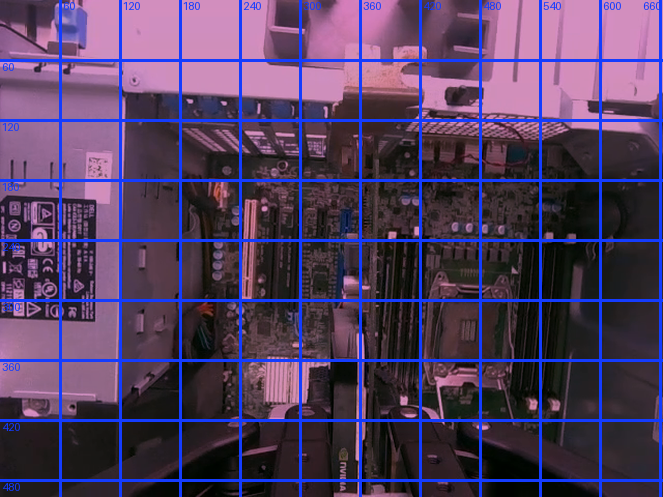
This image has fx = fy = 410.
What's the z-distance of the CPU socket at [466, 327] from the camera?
36.5 cm
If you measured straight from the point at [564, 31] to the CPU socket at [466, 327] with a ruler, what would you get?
28.8 cm
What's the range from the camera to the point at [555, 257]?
36.1 cm
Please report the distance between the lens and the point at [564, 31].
37.3 cm
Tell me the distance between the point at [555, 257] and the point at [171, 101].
33.2 cm
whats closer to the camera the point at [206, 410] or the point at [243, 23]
The point at [206, 410]
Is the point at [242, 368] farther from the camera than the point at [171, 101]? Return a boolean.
True
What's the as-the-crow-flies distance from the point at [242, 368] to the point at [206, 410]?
6.4 cm
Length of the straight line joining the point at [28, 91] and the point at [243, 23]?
21.7 cm
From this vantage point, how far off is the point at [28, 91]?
20.5 cm
